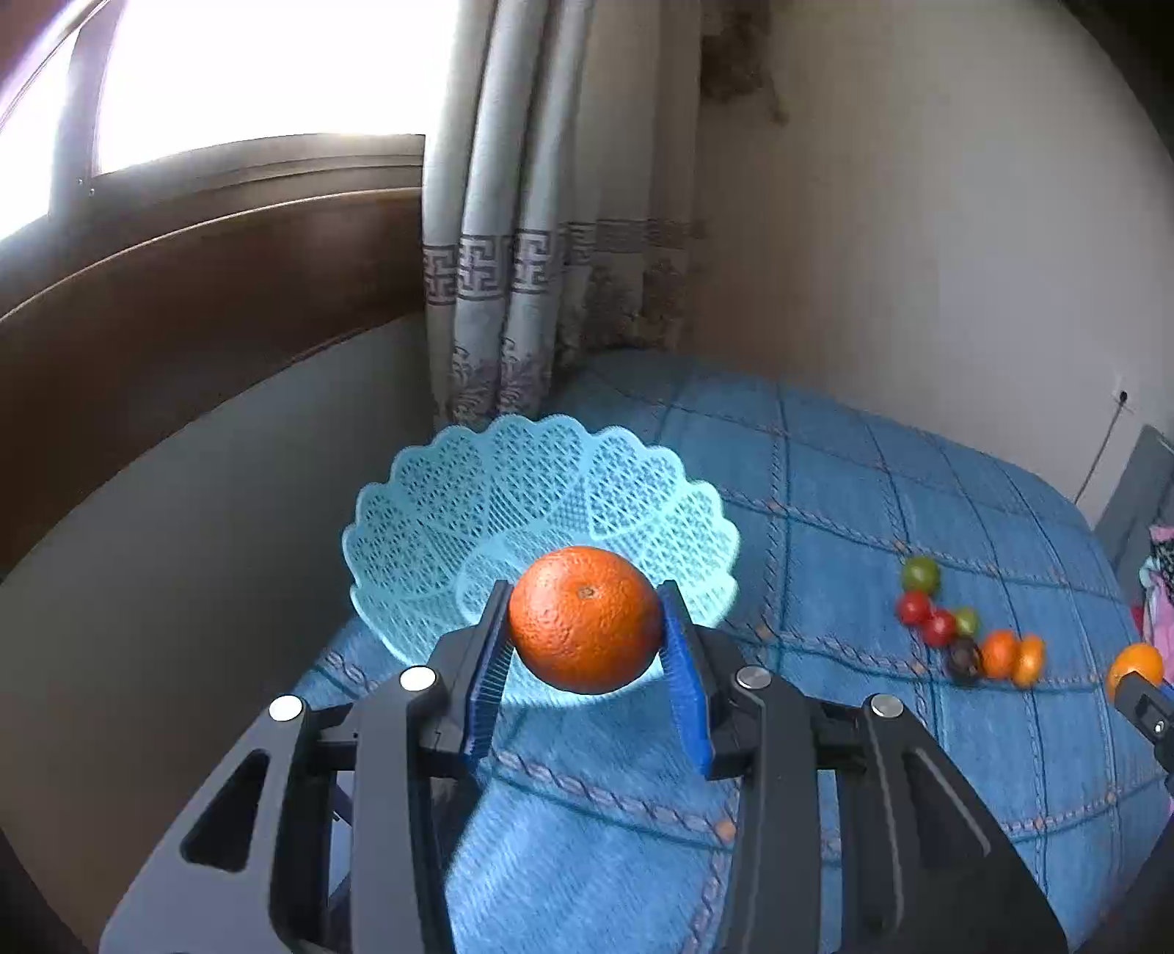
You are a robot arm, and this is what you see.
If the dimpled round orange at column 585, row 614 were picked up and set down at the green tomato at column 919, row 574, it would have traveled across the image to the right.
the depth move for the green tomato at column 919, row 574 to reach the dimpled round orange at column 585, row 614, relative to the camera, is closer
